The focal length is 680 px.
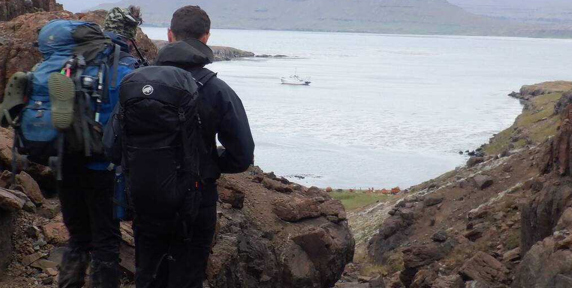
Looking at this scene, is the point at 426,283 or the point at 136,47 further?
the point at 426,283

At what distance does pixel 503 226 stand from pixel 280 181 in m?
7.38

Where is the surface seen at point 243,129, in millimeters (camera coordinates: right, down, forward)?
(-330, -118, 5416)

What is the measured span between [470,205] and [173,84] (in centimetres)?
2095

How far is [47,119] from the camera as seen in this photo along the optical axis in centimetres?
574

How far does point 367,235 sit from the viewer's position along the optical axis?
92.8 ft

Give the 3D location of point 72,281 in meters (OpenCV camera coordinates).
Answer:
(-1.90, 1.23, 6.25)

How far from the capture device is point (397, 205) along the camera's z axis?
28.1m

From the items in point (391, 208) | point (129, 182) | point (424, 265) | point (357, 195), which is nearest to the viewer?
point (129, 182)

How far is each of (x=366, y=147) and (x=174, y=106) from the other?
55.3 meters

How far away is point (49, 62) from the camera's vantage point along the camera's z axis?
5890 mm

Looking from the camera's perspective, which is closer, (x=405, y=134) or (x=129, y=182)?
(x=129, y=182)

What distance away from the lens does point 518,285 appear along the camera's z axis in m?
14.2

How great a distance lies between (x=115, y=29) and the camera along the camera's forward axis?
6.39 m

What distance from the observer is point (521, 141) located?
38157mm

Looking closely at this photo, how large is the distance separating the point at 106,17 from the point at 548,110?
5271 cm

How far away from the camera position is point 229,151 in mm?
5473

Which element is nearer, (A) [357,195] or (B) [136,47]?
(B) [136,47]

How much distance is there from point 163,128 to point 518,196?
18431 mm

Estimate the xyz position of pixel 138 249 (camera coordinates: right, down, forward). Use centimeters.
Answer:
(-119, 86, 563)

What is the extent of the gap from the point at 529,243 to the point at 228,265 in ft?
28.3

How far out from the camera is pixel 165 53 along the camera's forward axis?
5.51 metres

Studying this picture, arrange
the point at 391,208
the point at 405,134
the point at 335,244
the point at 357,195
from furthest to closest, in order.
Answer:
the point at 405,134 → the point at 357,195 → the point at 391,208 → the point at 335,244
